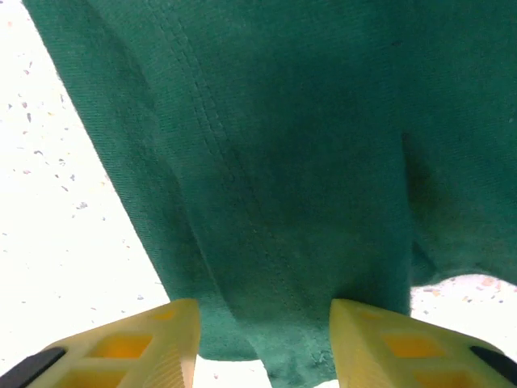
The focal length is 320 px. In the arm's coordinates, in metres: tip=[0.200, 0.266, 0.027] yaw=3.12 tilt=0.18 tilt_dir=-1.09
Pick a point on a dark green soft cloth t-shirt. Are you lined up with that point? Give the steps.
Dark green soft cloth t-shirt: pixel (305, 153)
Spot straight below the gripper: (264, 310)
Offset right in the picture ~ 0.010 m
Offset up in the picture ~ 0.047 m
Picture right, in the arm's axes = (cos(yaw), sin(yaw)) = (cos(3.12), sin(3.12)) = (-1.000, 0.022)
Picture up, in the arm's axes = (-sin(yaw), cos(yaw)) = (-0.022, -1.000)
Move = offset right * picture right + offset up * picture up = 0.010 * (-1.000, 0.022) + 0.047 * (-0.022, -1.000) = (-0.011, -0.047) m
New position = tip + move = (0.200, 0.266) + (-0.011, -0.047) = (0.189, 0.219) m
Length of the move = sqrt((-0.011)**2 + (-0.047)**2) = 0.048 m
Lined up (within 0.02 m)? 0.048 >= 0.02, so no
